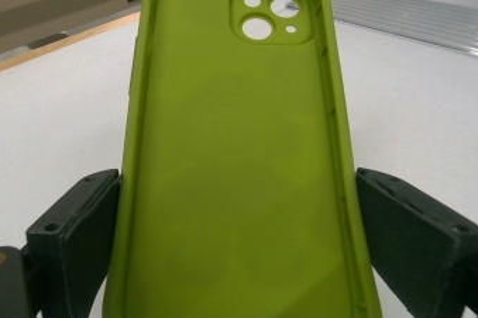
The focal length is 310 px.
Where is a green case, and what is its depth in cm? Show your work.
Location: (241, 263)
Edge pixels: (123, 168), (353, 168)
Apparent size = 353 - 123 = 230 px
Physical size ≈ 6.7 cm
Distance from the camera = focal length * physical size / apparent size = 310 * 6.7 / 230 = 9.0 cm
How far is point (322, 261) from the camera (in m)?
0.085
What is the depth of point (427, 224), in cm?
6.4
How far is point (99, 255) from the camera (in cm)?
7.5
